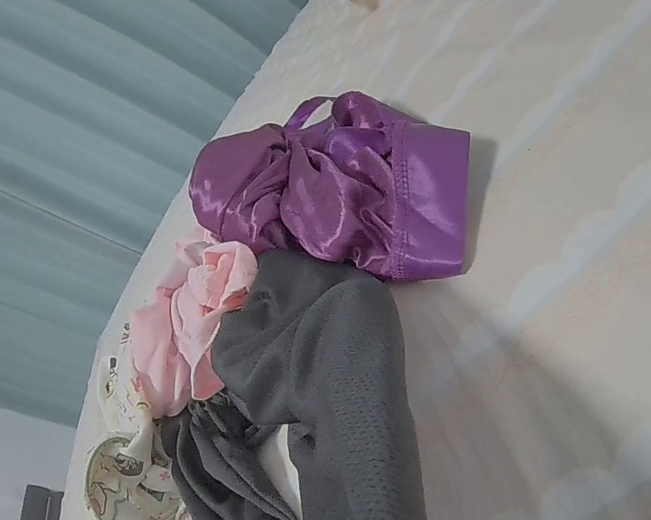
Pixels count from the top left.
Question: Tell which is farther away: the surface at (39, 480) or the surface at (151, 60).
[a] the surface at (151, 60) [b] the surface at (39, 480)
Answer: b

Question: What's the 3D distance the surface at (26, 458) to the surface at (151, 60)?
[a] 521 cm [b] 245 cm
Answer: b

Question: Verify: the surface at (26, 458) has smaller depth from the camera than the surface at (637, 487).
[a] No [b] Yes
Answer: a

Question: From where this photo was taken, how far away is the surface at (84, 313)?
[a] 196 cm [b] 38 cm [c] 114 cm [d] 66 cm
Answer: a

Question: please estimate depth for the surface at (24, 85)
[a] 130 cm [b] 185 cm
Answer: a

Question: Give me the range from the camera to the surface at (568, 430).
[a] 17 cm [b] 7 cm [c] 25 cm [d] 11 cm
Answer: d

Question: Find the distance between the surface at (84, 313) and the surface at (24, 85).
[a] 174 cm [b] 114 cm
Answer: b

